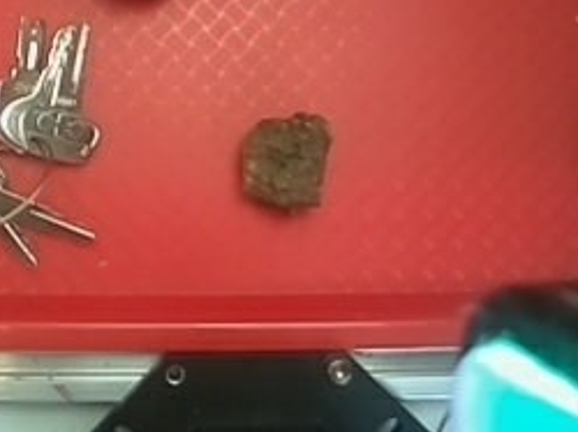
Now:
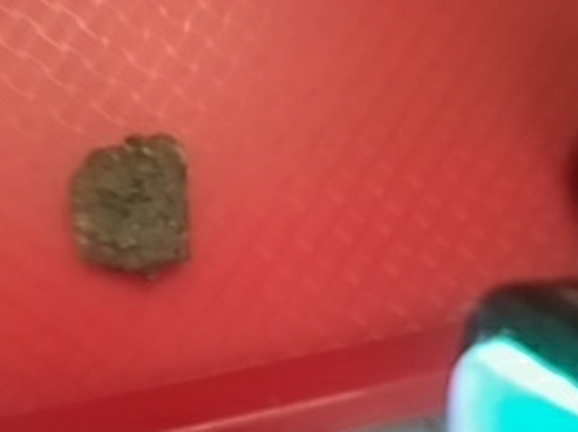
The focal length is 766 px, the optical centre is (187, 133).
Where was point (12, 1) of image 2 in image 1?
[219, 3]
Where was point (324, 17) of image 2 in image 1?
[442, 52]
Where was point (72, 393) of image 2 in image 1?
[216, 287]
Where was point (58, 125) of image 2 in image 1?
[238, 97]
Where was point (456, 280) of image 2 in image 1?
[505, 261]
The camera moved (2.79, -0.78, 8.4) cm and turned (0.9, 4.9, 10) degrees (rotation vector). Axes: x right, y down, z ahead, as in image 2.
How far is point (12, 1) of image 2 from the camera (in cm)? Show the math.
Match in image 1: (219, 3)
Lens distortion: small
With the camera's turn undone = (219, 3) rotated by (-0.9, -4.9, -10) degrees = (132, 17)
Disparity in x = 132 - 12 = 120 px
Pixels from centre = 132 - 187 = -55 px
Depth = (focal length * move right - pixels from centre * move ahead) / disparity = (766 * 2.79 - (-55) * 8.4) / 120 = (2137.14 - (-462)) / 120 = 2599.14 / 120 = 21.7 cm
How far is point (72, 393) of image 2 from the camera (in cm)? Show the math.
Match in image 1: (216, 287)
Lens distortion: small
With the camera's turn undone = (216, 287) rotated by (-0.9, -4.9, -10) degrees = (178, 298)
Disparity in x = 178 - 72 = 106 px
Pixels from centre = 178 - 187 = -9 px
Depth = (focal length * move right - pixels from centre * move ahead) / disparity = (766 * 2.79 - (-9) * 8.4) / 106 = (2137.14 - (-75.6)) / 106 = 2212.74 / 106 = 20.9 cm
